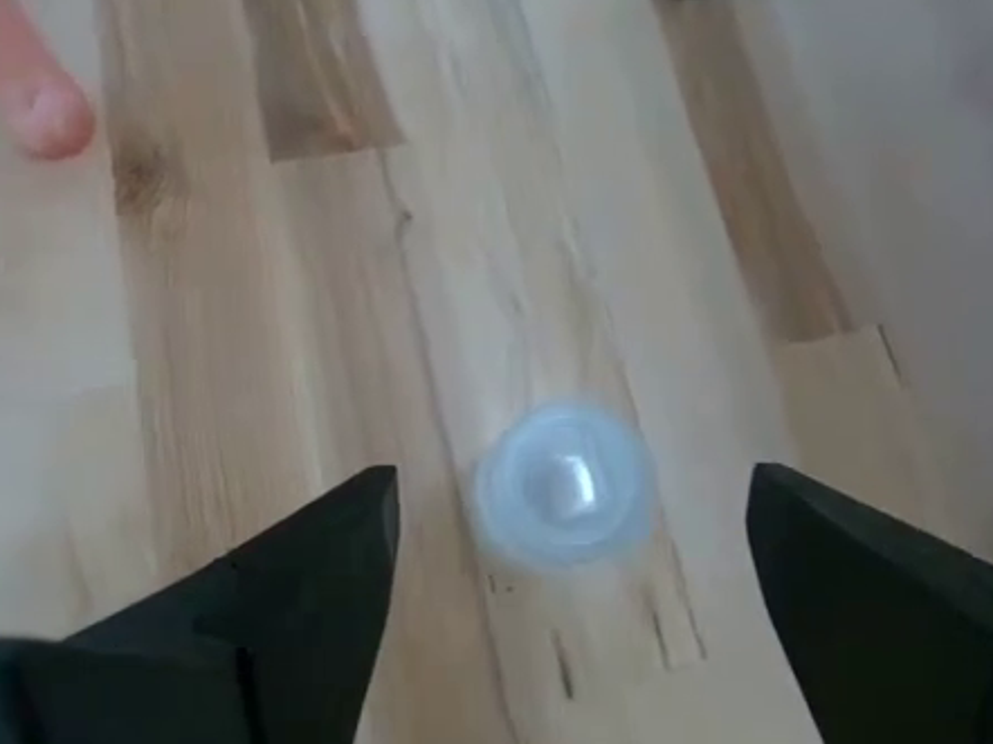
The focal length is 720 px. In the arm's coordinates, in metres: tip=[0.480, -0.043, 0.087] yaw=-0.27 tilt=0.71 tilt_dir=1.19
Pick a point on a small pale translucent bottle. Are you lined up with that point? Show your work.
Small pale translucent bottle: pixel (562, 500)
Where the gripper would land, going straight down: (519, 556)
Error right in the picture ≈ 0.012 m
Error up in the picture ≈ 0.015 m
Picture right, in the arm's axes = (cos(yaw), sin(yaw)) = (cos(-0.27), sin(-0.27)) = (0.964, -0.267)
Picture up, in the arm's axes = (-sin(yaw), cos(yaw)) = (0.267, 0.964)
Move = error right * picture right + error up * picture up = 0.012 * (0.964, -0.267) + 0.015 * (0.267, 0.964) = (0.016, 0.011) m
Target = tip + move = (0.480, -0.043) + (0.016, 0.011) = (0.496, -0.032) m
Length of the move = sqrt(0.016^2 + 0.011^2) = 0.019 m
Lined up (within 0.02 m)? 0.019 < 0.02, so yes
